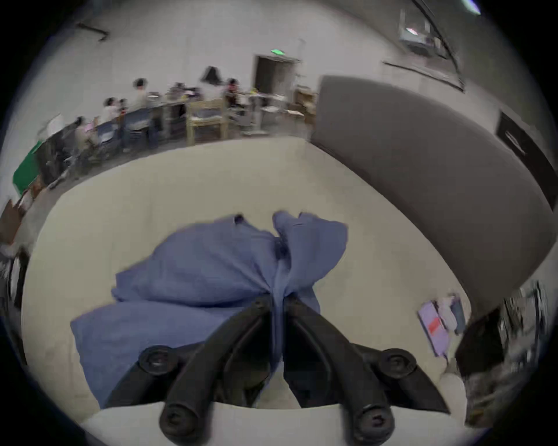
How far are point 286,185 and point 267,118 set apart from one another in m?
4.335

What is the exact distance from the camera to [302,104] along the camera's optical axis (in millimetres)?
4418

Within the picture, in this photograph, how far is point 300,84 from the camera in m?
4.672

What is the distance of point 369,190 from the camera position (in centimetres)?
68.3

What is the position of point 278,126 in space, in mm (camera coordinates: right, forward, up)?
(-6, 3585, 2372)

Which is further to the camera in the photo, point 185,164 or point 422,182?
point 185,164

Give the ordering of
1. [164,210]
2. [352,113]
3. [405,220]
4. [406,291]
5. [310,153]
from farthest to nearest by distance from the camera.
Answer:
[310,153], [352,113], [405,220], [164,210], [406,291]

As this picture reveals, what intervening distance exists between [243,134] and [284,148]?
85.78 inches

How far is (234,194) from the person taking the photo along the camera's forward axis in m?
0.547

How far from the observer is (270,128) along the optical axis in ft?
10.778

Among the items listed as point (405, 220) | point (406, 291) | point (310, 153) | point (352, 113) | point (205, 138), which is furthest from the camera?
point (205, 138)

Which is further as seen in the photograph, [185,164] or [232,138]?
[232,138]

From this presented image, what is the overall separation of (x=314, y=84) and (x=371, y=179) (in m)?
6.715

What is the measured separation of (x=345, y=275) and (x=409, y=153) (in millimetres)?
547

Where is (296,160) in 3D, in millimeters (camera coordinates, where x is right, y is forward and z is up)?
(91, 806, 325)

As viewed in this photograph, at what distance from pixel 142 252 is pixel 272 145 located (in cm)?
89.5

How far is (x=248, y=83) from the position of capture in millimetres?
4077

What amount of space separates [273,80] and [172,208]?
23.083ft

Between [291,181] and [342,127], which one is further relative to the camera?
[342,127]

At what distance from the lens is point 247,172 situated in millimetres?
664

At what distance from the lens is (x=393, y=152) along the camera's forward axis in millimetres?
546

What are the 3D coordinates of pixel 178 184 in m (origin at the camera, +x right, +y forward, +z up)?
(-0.396, 0.564, 0.156)

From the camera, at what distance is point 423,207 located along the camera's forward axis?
482mm
